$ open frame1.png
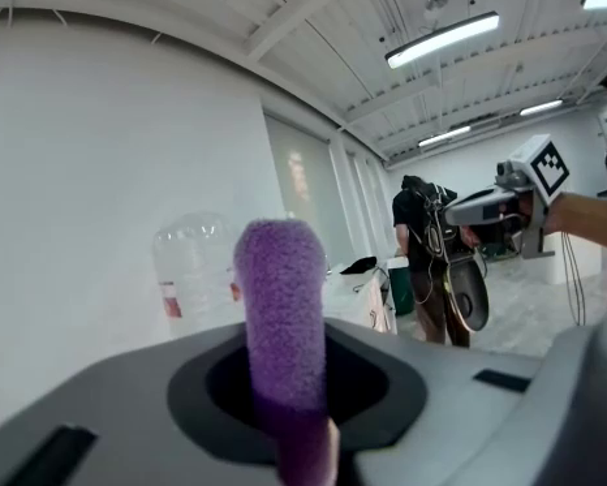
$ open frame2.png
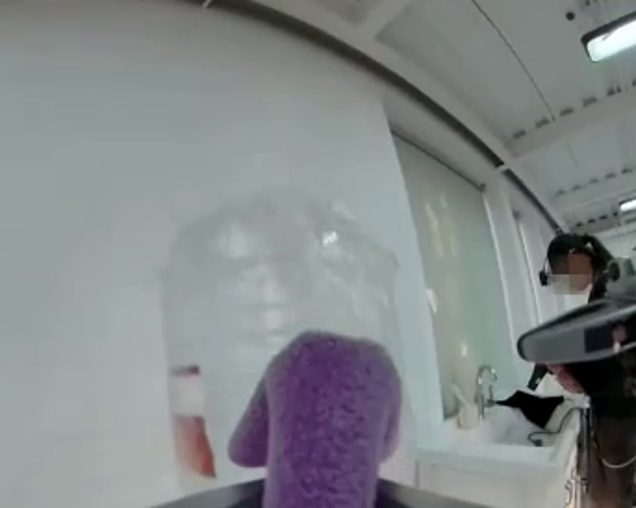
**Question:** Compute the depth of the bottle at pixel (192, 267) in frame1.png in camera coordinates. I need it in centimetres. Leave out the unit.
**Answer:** 46.2

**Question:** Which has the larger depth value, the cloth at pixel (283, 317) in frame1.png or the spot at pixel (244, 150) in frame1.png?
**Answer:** spot at pixel (244, 150) in frame1.png

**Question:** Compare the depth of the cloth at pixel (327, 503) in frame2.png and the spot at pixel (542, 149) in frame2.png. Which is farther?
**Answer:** spot at pixel (542, 149) in frame2.png

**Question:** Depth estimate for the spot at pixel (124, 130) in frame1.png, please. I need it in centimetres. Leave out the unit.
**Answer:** 64.9

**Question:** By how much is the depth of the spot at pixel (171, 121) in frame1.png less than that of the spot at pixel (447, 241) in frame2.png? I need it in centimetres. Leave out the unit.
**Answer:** 89.7

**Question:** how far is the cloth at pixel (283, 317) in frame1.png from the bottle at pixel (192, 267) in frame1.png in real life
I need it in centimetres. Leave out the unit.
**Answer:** 48.0

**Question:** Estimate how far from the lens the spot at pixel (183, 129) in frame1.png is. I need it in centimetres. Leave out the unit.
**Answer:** 90.2

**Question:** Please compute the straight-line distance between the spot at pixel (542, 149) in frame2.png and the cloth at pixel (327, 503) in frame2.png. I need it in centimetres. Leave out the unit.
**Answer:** 307.6

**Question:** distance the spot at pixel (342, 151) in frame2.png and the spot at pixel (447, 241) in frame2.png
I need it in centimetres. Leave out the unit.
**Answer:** 98.5

